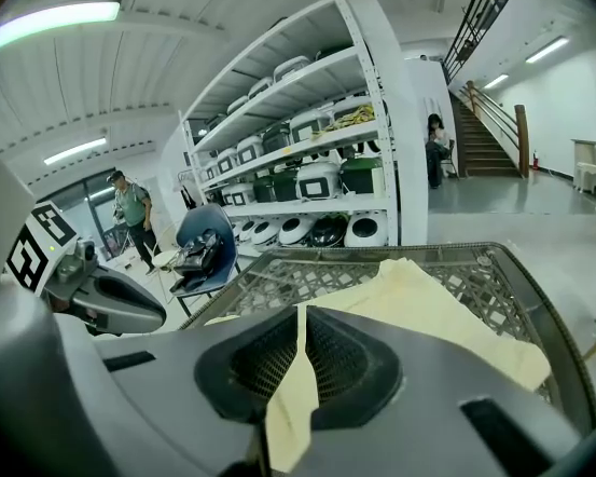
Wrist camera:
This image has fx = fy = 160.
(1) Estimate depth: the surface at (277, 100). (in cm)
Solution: around 98.7 cm
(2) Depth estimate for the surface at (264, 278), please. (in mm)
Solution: around 396 mm
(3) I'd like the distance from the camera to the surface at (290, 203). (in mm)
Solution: around 1278 mm
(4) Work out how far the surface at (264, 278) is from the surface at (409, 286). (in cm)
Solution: around 31.0 cm
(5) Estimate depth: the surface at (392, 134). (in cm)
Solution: around 95.4 cm
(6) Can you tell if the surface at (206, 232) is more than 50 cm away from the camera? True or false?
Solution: true
